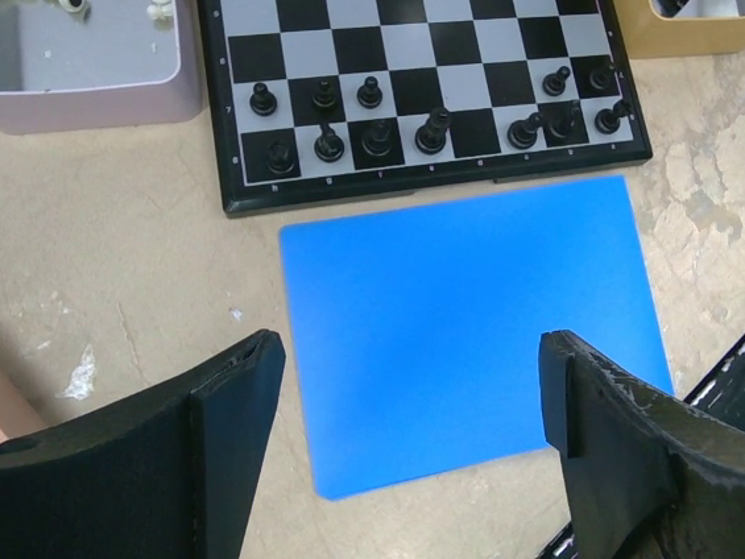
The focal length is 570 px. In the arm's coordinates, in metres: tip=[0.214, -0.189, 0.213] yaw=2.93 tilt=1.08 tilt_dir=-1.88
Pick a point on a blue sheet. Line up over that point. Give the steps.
Blue sheet: pixel (433, 288)
Where the gripper would land: (373, 368)
Gap right in the image ≈ 0.034 m
Gap up in the image ≈ 0.049 m
Image right, in the arm's axes = (cos(yaw), sin(yaw)) = (cos(2.93), sin(2.93)) = (-0.978, 0.210)
Image up, in the arm's axes = (-sin(yaw), cos(yaw)) = (-0.210, -0.978)
Move = gap right × image right + gap up × image up = 0.034 × (-0.978, 0.210) + 0.049 × (-0.210, -0.978) = (-0.044, -0.041) m
Target = tip + move = (0.214, -0.189) + (-0.044, -0.041) = (0.170, -0.230) m
Distance to move = √((-0.044)² + (-0.041)²) = 0.060 m
Lined up before moving (within 0.02 m)? 0.060 ≥ 0.02, so no
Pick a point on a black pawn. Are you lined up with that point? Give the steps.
Black pawn: pixel (263, 100)
Where the gripper would land: (373, 368)
Gap right in the image ≈ -0.071 m
Gap up in the image ≈ 0.153 m
Image right, in the arm's axes = (cos(yaw), sin(yaw)) = (cos(2.93), sin(2.93)) = (-0.978, 0.210)
Image up, in the arm's axes = (-sin(yaw), cos(yaw)) = (-0.210, -0.978)
Move = gap right × image right + gap up × image up = -0.071 × (-0.978, 0.210) + 0.153 × (-0.210, -0.978) = (0.037, -0.165) m
Target = tip + move = (0.214, -0.189) + (0.037, -0.165) = (0.251, -0.354) m
Distance to move = √(0.037² + (-0.165)²) = 0.169 m
Lined up (within 0.02 m)? 0.169 ≥ 0.02, so no
